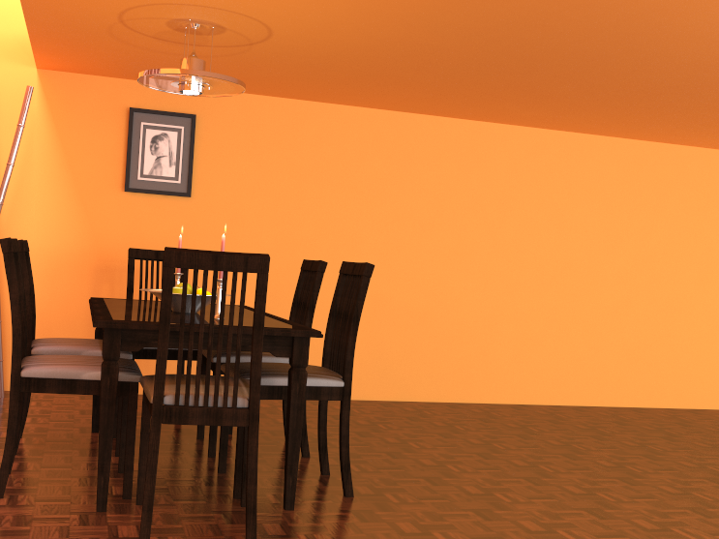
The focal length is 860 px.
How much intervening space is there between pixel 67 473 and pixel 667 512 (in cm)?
210

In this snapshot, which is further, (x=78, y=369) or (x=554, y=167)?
(x=554, y=167)

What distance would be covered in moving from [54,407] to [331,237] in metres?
1.82

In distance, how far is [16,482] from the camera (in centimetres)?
274

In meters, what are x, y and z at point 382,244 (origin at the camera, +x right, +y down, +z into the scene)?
(0.14, -0.15, 5.09)

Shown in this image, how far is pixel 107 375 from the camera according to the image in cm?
249

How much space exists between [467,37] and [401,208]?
179cm

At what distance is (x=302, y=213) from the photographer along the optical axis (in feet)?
16.2

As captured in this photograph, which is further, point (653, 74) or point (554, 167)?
point (554, 167)

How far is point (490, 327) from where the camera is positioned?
5323 millimetres

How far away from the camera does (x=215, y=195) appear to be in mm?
4770

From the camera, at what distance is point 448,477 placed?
10.9 feet

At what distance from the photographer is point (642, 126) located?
5129 mm

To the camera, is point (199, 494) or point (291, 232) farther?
point (291, 232)

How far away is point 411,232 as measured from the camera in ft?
16.9

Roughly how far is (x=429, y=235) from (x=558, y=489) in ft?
7.21

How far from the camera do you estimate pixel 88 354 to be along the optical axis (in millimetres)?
3165

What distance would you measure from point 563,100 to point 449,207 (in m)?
1.00

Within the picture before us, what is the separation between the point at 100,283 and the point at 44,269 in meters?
0.30

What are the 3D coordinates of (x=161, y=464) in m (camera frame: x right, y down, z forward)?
(-0.74, 0.73, 3.15)

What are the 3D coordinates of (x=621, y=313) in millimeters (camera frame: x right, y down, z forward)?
(1675, 281, 5607)

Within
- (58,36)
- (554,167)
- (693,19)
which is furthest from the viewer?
(554,167)

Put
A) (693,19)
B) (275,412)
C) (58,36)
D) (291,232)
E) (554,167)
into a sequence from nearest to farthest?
(693,19)
(58,36)
(275,412)
(291,232)
(554,167)
